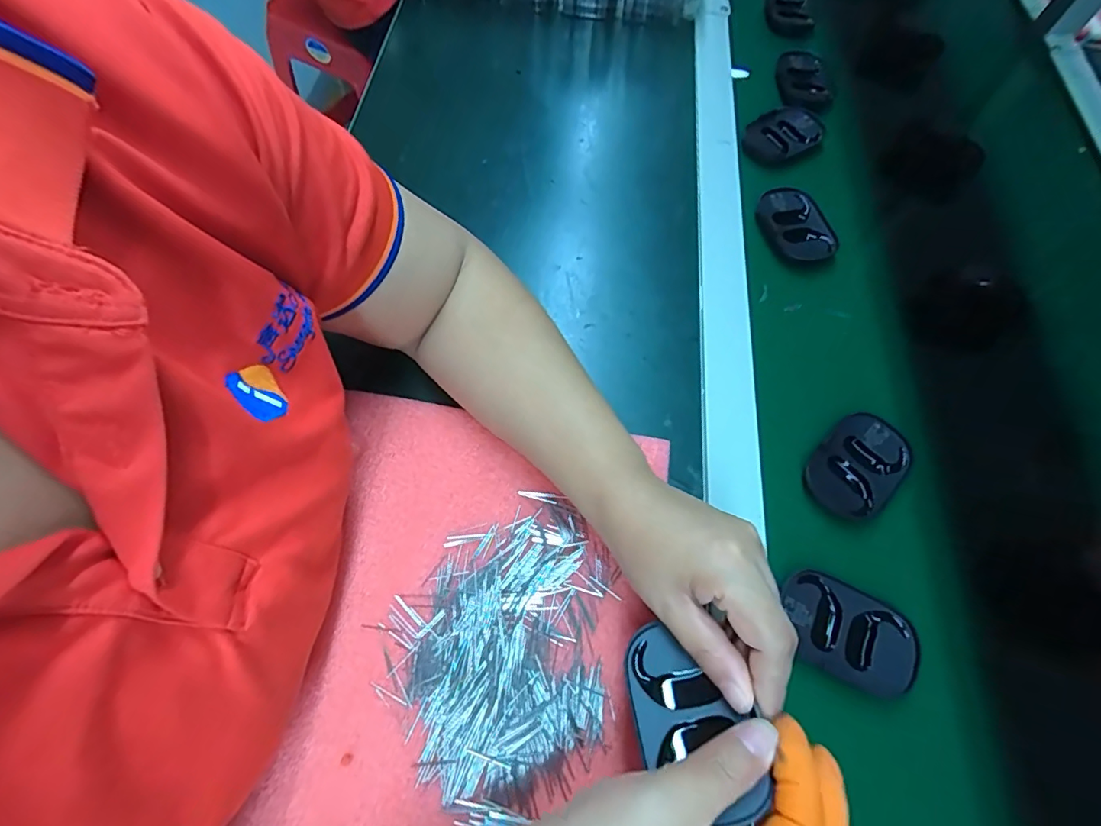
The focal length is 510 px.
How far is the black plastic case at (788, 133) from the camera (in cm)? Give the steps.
Endpoints: (742, 136), (823, 135)
Physical size ≈ 8.4 cm
Apparent size = sqrt((823 - 742)^2 + (136 - 135)^2) = 81 px
Distance from the camera = focal length * physical size / apparent size = 510 * 8.4 / 81 = 52.9 cm
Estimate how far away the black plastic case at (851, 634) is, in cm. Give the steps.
Endpoints: (782, 601), (918, 670)
Physical size ≈ 9.8 cm
Apparent size = sqrt((918 - 782)^2 + (670 - 601)^2) = 153 px
Distance from the camera = focal length * physical size / apparent size = 510 * 9.8 / 153 = 32.7 cm
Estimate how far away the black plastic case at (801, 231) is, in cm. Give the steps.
Endpoints: (772, 189), (819, 264)
Physical size ≈ 8.2 cm
Apparent size = sqrt((819 - 772)^2 + (264 - 189)^2) = 89 px
Distance from the camera = focal length * physical size / apparent size = 510 * 8.2 / 89 = 47.0 cm
